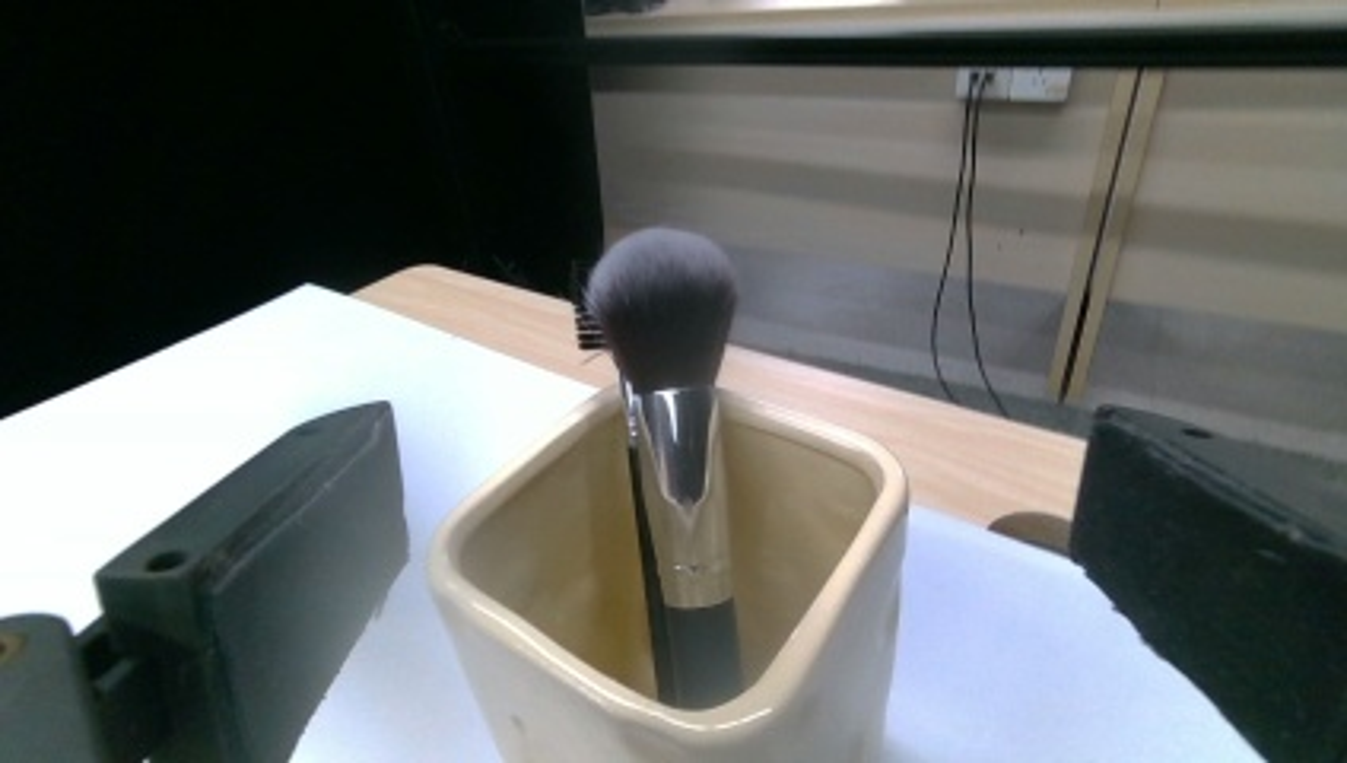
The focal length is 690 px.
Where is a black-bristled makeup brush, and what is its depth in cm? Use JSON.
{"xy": [662, 294], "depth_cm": 15.2}
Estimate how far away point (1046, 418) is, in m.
1.37
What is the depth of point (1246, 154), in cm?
103.6
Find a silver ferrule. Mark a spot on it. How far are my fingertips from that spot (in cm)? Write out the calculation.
Where the fingertips would meet: pixel (726, 420), depth: about 11.2 cm
Silver ferrule: pixel (675, 411), depth: about 15.6 cm
Forward = object depth - fingertip depth = 15.6 - 11.2 = 4.4 cm
Right of the fingertips: about -0.8 cm
Down from the fingertips: about 0.1 cm
Straight-line distance = sqrt(forward^2 + right^2 + down^2) = sqrt(4.4^2 + (-0.8)^2 + 0.1^2) = 4.5 cm
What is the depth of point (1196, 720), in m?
0.20
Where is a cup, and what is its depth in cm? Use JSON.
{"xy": [535, 561], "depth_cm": 16.7}
